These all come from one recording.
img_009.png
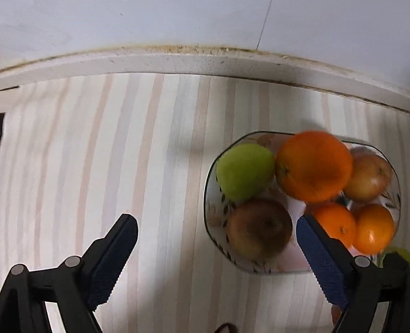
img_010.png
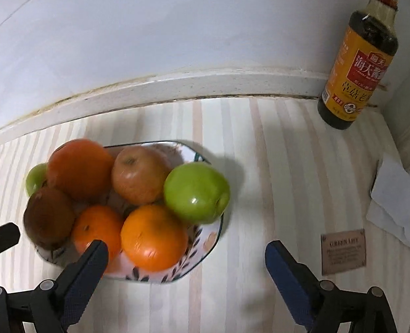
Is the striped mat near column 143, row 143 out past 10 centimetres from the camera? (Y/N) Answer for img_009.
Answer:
Y
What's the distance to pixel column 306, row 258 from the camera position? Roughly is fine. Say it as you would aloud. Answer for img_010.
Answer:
nineteen centimetres
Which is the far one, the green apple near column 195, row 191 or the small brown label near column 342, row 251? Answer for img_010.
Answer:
the small brown label
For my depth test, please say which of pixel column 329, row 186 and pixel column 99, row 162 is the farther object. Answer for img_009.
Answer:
pixel column 99, row 162
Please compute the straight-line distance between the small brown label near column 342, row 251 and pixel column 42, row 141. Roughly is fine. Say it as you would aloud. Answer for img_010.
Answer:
fifty centimetres
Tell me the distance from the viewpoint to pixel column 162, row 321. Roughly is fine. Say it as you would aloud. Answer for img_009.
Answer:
twenty-two centimetres
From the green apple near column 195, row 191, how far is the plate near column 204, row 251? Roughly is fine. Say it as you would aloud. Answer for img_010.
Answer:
six centimetres
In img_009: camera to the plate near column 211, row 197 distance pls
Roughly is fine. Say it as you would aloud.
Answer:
twenty-two centimetres
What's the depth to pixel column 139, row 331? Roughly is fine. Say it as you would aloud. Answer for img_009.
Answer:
twenty-one centimetres
